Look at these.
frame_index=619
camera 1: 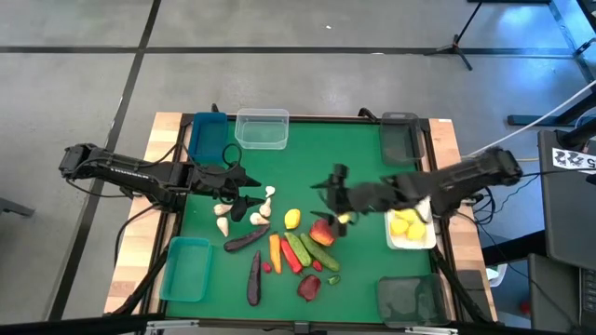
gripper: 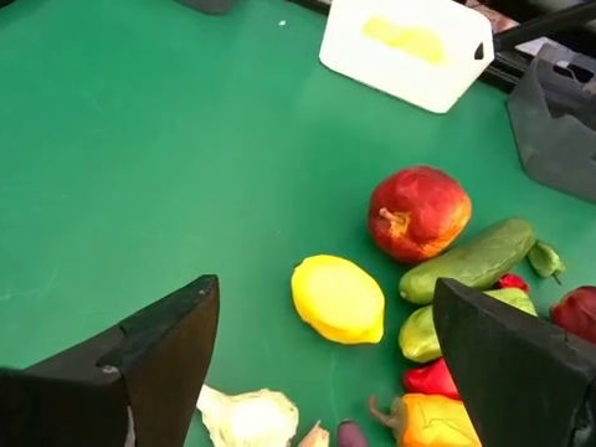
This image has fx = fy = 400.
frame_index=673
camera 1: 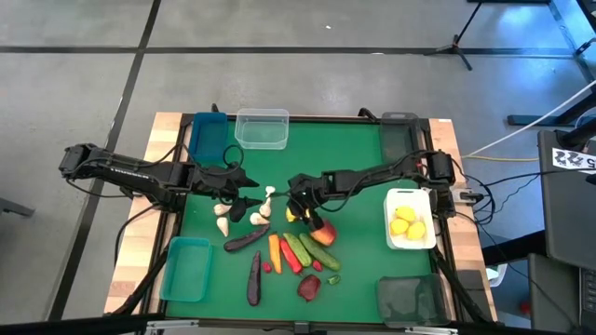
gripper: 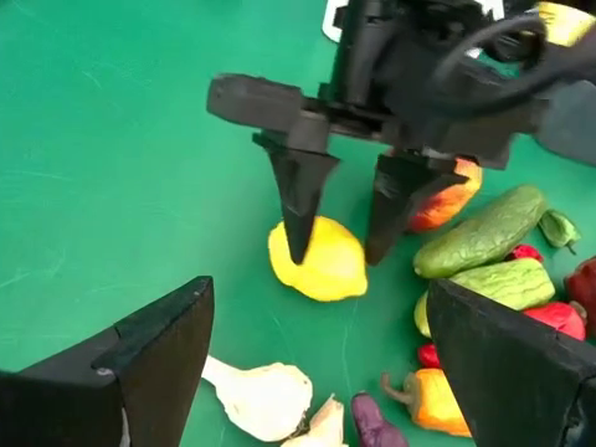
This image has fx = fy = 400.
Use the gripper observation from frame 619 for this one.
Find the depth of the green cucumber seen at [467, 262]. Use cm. 31.1
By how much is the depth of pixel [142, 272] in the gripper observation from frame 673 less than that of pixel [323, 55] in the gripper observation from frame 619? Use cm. 22.5
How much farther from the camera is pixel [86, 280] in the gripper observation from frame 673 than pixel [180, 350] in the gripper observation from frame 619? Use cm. 16.8
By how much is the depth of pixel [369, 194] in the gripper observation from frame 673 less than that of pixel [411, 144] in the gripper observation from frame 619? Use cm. 9.8
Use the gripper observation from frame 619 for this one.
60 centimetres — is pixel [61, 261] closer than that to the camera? Yes.
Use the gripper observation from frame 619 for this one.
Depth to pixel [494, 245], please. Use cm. 33.1
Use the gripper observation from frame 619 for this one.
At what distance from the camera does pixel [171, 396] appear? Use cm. 7.8
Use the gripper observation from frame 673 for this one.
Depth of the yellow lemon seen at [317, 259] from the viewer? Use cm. 25.8
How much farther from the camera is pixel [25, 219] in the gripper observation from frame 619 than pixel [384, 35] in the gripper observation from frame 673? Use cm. 6.9
